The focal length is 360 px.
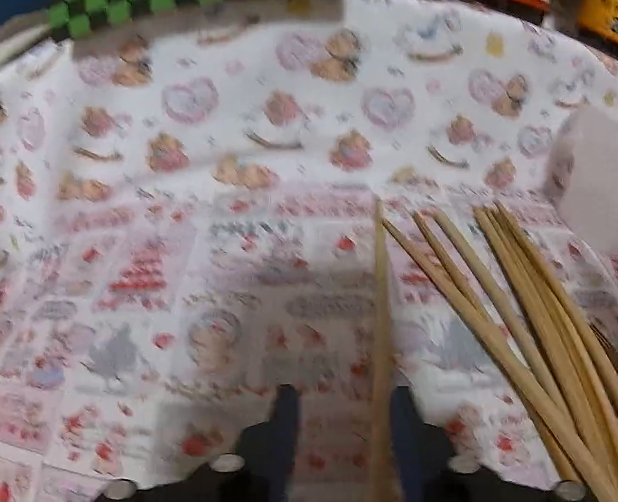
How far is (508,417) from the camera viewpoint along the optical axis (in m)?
0.129

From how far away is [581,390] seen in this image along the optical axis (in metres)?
0.133

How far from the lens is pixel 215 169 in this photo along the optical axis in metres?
0.254

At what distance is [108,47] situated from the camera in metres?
0.178

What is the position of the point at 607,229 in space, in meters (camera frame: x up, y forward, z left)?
(0.026, 0.208, -0.225)

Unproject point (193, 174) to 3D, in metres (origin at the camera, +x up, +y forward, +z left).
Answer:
(0.057, 0.253, 0.084)

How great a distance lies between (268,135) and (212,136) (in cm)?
3.9

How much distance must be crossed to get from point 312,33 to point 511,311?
0.656 ft

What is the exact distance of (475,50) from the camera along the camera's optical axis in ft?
0.660

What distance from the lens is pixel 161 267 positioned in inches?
8.16

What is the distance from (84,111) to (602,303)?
37.1 cm

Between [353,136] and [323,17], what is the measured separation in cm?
8.8

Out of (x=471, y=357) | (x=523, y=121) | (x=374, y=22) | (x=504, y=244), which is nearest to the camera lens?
(x=471, y=357)

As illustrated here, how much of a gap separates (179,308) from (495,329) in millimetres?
167

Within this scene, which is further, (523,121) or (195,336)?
(523,121)

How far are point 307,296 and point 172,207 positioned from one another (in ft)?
0.436

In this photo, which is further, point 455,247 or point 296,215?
point 296,215

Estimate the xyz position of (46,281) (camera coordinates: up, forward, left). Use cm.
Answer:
(-1.4, 20.9, 18.9)

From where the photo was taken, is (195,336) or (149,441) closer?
(149,441)

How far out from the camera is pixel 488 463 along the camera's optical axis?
0.114 meters

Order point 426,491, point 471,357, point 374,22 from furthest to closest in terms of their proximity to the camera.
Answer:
point 374,22
point 471,357
point 426,491

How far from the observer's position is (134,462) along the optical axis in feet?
0.390

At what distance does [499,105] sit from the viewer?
230 millimetres
